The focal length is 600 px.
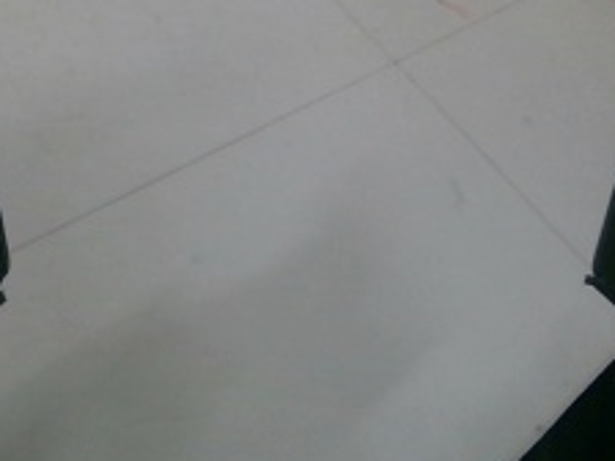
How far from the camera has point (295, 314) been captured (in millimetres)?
149

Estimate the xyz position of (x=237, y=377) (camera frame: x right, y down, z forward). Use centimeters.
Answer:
(-1.6, 3.4, 13.8)

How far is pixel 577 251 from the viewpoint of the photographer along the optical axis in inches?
7.19

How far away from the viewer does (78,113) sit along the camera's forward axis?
15.9 cm

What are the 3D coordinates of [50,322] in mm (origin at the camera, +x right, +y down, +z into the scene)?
(-58, 21, 132)

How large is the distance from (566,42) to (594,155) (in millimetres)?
52

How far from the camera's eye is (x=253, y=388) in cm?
13.8

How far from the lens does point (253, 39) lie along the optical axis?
0.620ft

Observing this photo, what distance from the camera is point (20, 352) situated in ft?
0.417

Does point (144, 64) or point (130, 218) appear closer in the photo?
point (130, 218)

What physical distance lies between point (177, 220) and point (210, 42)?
0.065m

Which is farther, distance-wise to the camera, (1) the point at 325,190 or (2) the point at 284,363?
(1) the point at 325,190

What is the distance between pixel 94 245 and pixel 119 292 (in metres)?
0.014

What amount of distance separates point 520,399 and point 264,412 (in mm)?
66

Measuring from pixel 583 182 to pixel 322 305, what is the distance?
0.102 m

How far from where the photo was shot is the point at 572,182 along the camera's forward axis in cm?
19.6

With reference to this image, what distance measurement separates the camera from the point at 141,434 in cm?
12.7

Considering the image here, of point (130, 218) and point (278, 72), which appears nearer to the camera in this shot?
point (130, 218)

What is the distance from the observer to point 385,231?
6.60 inches

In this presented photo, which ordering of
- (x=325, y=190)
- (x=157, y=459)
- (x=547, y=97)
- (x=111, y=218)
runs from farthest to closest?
(x=547, y=97) > (x=325, y=190) > (x=111, y=218) > (x=157, y=459)

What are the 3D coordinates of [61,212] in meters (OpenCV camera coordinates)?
(-0.062, -0.004, 0.145)

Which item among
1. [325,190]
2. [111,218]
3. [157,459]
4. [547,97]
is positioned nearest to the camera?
[157,459]

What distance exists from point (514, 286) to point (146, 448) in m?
0.107
